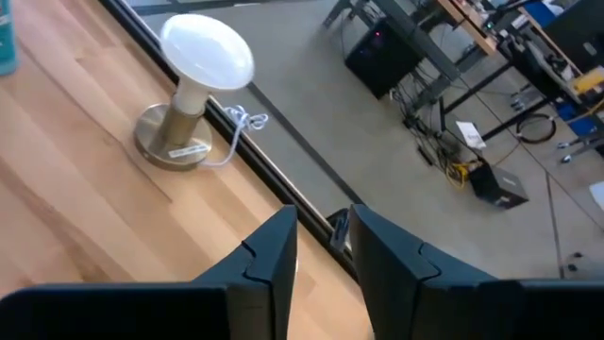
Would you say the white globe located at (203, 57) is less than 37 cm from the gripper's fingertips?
yes
